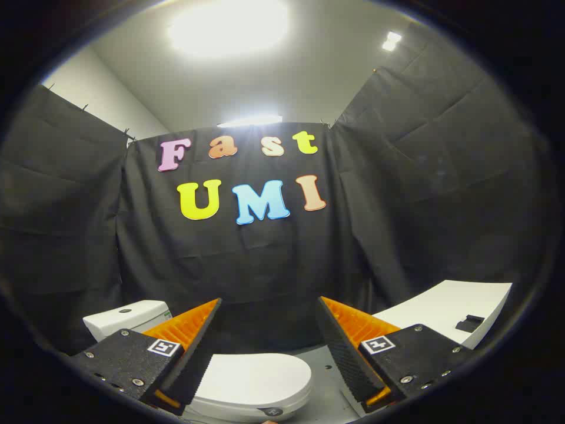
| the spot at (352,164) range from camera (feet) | 4.5 |
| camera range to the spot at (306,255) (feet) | 4.0 |
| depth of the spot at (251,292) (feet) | 3.5 |
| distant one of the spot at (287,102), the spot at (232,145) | spot at (287,102) |
